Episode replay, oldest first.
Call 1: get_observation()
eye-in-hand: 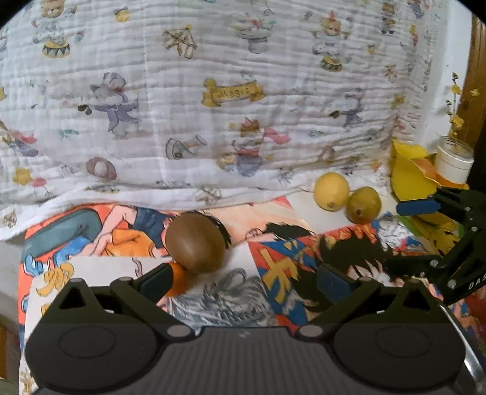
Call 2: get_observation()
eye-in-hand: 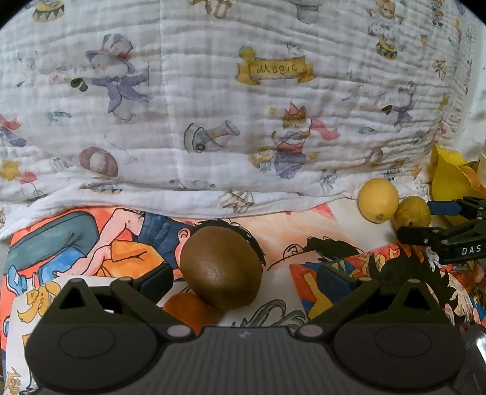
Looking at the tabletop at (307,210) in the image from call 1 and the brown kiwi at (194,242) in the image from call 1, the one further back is the tabletop.
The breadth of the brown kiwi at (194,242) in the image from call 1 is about 6.5 cm.
